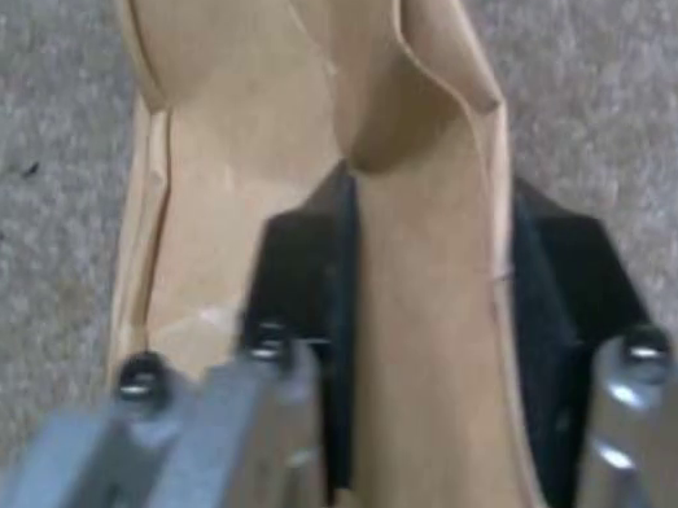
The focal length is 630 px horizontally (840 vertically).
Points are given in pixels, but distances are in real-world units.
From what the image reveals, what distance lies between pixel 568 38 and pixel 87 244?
136 mm

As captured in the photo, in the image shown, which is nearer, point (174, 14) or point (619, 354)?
point (619, 354)

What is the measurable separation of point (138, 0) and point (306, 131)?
4.3 centimetres

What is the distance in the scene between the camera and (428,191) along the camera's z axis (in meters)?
0.118

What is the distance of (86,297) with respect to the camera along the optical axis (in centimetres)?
14.6

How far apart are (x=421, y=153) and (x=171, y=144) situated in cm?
5.8

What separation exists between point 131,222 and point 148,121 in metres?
0.018

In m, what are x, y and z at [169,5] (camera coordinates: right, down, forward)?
(-0.037, -0.041, 0.139)

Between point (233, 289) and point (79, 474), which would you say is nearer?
point (79, 474)

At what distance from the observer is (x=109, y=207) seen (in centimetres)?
15.2

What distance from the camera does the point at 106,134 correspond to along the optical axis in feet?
0.520

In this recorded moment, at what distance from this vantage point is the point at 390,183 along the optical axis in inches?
4.81

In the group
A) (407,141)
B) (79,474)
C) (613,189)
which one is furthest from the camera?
(613,189)

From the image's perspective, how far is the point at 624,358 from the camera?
0.081 meters

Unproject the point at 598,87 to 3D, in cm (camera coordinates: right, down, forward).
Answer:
(7.3, -3.5, 17.2)

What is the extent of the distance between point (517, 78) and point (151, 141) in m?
0.098

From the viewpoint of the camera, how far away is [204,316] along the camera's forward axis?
5.15 inches

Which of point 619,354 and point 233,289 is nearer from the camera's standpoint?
point 619,354

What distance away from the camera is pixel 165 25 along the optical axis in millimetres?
140

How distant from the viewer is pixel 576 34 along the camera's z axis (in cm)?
17.8

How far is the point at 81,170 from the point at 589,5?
14.6cm

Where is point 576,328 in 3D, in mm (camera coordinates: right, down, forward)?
(33, 8, 87)

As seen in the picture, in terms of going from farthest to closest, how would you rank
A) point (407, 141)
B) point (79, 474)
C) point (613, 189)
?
point (613, 189)
point (407, 141)
point (79, 474)
